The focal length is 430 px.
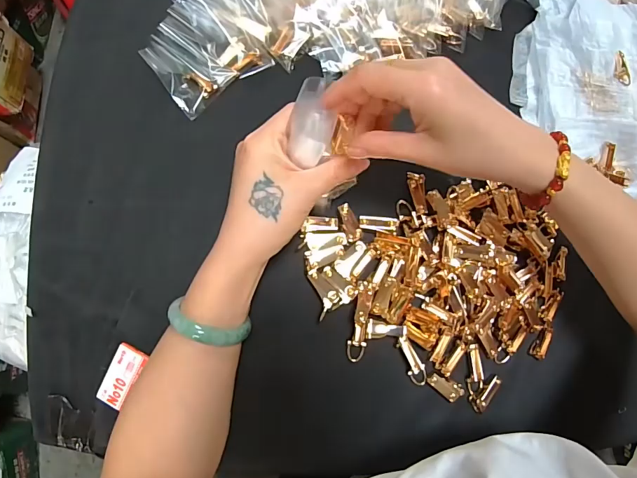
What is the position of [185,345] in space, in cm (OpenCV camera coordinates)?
(-8.8, 7.1, 27.2)

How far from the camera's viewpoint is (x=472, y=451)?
0.235 metres

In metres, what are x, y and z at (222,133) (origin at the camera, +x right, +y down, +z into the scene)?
(-0.082, -0.094, 0.365)

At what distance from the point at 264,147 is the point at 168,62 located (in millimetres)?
162

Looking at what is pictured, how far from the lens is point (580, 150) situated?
358 millimetres

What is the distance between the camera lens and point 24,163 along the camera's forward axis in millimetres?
397

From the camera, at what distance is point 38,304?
32.1 cm

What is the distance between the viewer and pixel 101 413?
31.1 cm

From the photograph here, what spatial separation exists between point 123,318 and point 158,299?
35 mm

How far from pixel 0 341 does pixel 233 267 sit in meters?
0.302

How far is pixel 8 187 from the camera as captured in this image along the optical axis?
0.382m

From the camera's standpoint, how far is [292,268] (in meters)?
0.336

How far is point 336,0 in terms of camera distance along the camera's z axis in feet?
1.194

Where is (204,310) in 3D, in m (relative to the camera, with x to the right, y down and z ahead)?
(-0.077, 0.048, 0.280)

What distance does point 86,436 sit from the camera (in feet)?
1.005
